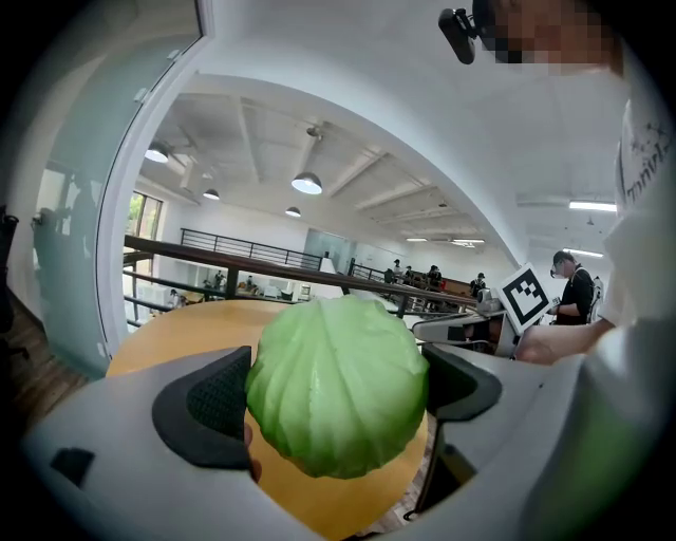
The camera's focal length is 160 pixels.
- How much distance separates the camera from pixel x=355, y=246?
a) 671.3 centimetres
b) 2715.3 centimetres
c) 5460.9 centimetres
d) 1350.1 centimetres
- a
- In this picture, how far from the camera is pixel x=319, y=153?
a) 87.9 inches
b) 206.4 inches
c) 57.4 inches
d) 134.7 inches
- d
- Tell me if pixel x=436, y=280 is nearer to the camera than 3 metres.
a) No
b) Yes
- a
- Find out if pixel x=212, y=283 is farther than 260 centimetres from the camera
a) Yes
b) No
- a
